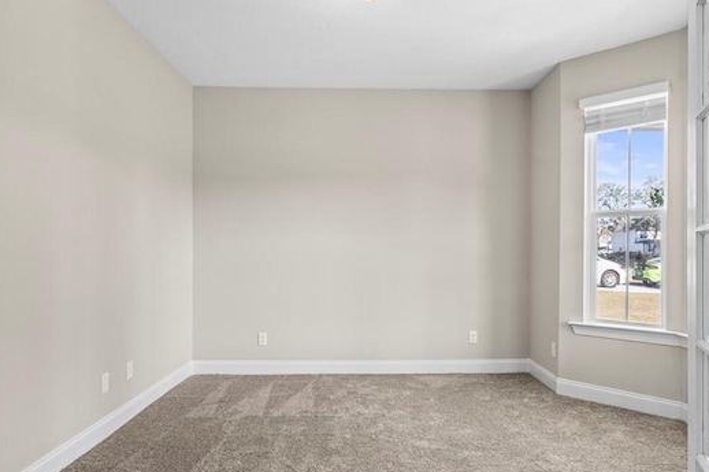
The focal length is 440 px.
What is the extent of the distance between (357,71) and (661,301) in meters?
3.07

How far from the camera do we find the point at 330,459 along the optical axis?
8.14ft

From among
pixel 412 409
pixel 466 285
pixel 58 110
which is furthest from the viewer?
pixel 466 285

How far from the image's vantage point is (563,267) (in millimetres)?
3630

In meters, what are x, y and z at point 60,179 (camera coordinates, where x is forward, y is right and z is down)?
(2.51, -1.58, -0.30)

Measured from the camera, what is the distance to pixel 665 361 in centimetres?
306

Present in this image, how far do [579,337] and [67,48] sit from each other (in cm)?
401

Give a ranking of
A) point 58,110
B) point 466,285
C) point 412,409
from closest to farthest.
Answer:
point 58,110, point 412,409, point 466,285

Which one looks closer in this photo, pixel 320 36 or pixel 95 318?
pixel 95 318

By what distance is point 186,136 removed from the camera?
14.1 feet

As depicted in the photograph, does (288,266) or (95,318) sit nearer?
(95,318)

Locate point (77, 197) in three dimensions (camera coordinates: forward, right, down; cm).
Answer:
(265, -158, -21)

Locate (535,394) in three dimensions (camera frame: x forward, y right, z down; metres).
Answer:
(3.56, 1.52, 1.33)

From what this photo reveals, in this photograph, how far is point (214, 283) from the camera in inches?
172

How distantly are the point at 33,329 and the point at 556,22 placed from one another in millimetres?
3660

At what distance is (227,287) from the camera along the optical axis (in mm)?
4357

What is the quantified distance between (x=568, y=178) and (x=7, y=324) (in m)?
3.82

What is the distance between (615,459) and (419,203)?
2.66 meters

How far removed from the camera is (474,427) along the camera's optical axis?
9.56 ft

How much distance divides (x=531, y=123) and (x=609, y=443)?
2915 mm

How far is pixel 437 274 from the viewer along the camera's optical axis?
4323 mm

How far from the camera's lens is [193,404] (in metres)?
3.45

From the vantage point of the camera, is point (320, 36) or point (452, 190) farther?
point (452, 190)
